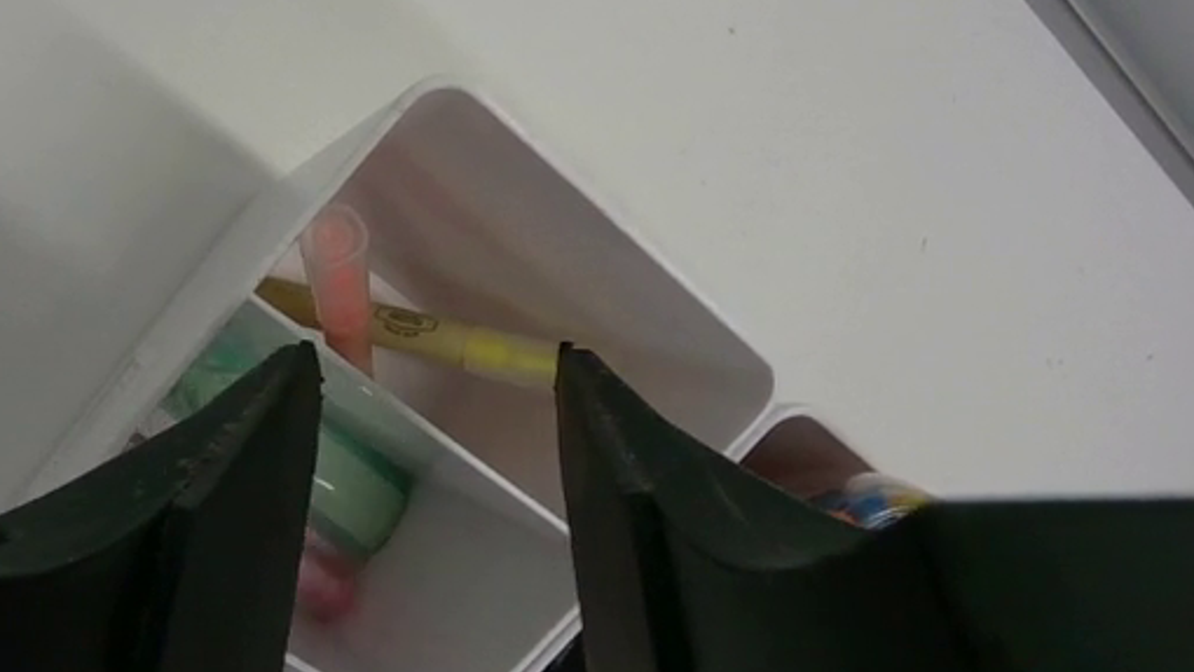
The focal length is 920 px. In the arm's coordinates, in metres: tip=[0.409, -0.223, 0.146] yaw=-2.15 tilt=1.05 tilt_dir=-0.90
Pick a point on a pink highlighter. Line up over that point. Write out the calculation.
Pink highlighter: pixel (333, 244)
Spot straight below the gripper: (380, 368)
Offset right in the picture ~ -0.006 m
Offset up in the picture ~ 0.024 m
Picture right, in the arm's axes = (cos(yaw), sin(yaw)) = (cos(-2.15), sin(-2.15)) = (-0.547, -0.837)
Picture up, in the arm's axes = (-sin(yaw), cos(yaw)) = (0.837, -0.547)
Move = offset right * picture right + offset up * picture up = -0.006 * (-0.547, -0.837) + 0.024 * (0.837, -0.547) = (0.023, -0.008) m
Target = tip + move = (0.409, -0.223) + (0.023, -0.008) = (0.432, -0.231) m
Distance to move = sqrt(0.023**2 + (-0.008)**2) = 0.024 m
Lined up to begin with (within 0.02 m)? 0.024 >= 0.02, so no
